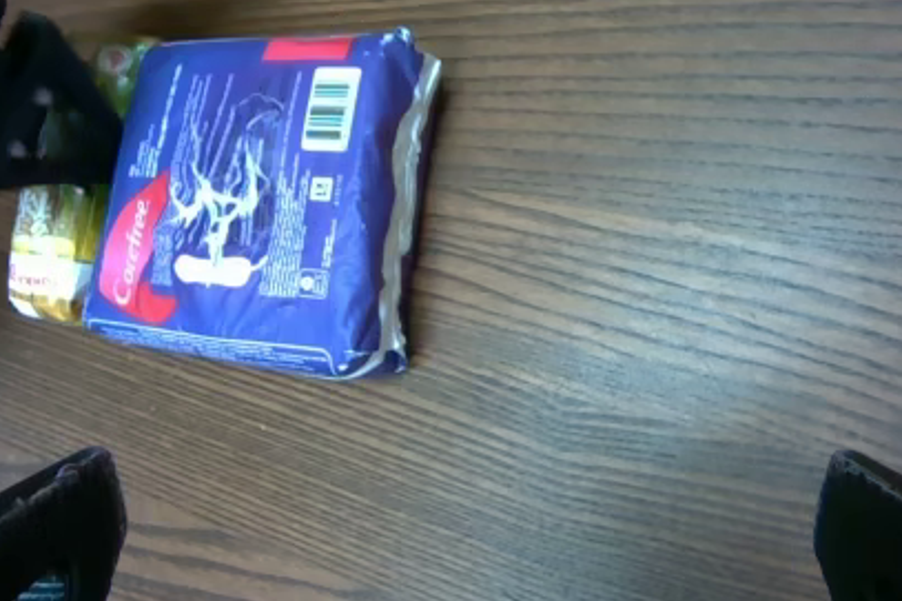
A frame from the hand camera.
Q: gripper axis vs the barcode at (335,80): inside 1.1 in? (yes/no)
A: no
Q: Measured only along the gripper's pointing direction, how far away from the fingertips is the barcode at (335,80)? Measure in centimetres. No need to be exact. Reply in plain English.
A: Only counting the approach direction, the barcode at (335,80) is forward of the fingertip plane by 19 cm.
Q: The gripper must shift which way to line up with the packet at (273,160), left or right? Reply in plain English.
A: Aligning the TCP with the packet at (273,160) requires a shift to the left.
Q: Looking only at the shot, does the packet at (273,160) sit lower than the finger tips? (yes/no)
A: No.
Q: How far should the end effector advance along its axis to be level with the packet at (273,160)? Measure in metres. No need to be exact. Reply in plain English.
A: In the pointing direction, the distance still to close between the jaws and the packet at (273,160) is 0.18 m.
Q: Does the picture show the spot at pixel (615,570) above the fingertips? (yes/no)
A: No.
